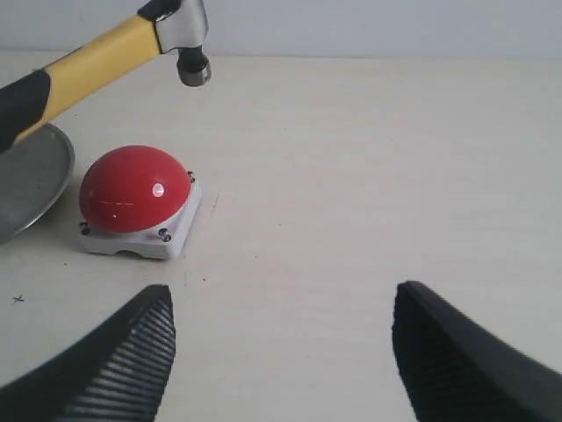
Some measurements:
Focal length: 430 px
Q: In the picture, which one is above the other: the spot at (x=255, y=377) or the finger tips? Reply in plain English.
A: The finger tips appear above the spot at (x=255, y=377) in the picture.
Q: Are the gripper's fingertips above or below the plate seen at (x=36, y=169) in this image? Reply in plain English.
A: The gripper's fingertips appear below the plate seen at (x=36, y=169) in the image.
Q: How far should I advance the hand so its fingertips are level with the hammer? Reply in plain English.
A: Approx. 142 millimetres.
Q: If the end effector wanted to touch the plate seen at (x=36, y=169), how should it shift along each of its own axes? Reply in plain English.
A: It's 251 millimetres left, 61 millimetres down and 339 millimetres forward in the gripper's frame.
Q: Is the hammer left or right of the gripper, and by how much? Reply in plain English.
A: My estimate is 99 millimetres left.
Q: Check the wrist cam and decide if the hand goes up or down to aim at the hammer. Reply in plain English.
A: In the picture, up.
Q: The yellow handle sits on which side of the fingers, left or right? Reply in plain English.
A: Should be left.
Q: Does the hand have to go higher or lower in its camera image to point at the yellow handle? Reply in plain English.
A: Up, in the image.
